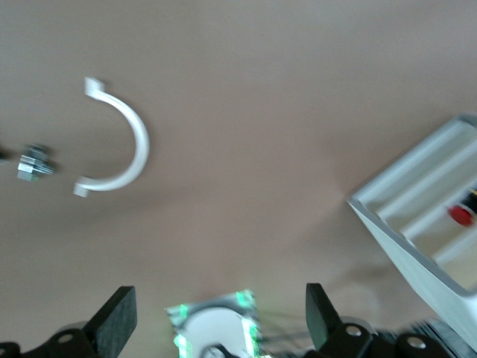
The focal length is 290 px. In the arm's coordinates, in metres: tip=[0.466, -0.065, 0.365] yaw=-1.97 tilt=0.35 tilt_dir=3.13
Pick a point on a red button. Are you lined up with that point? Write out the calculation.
Red button: pixel (457, 212)
Spot straight below the gripper: (205, 134)
Offset right in the picture: about 0.377 m
Offset up in the picture: about -0.101 m
Picture right, in the arm's axes = (cos(yaw), sin(yaw)) = (cos(-1.97), sin(-1.97)) = (-0.389, -0.921)
Picture up, in the arm's axes = (-sin(yaw), cos(yaw)) = (0.921, -0.389)
Move = offset right * picture right + offset up * picture up = 0.377 * (-0.389, -0.921) + (-0.101) * (0.921, -0.389) = (-0.240, -0.308) m
Goal = tip + move = (0.466, -0.065) + (-0.240, -0.308) = (0.226, -0.373) m
Distance to move = sqrt((-0.240)^2 + (-0.308)^2) = 0.390 m
Lined up (within 0.02 m)? 0.390 >= 0.02, so no
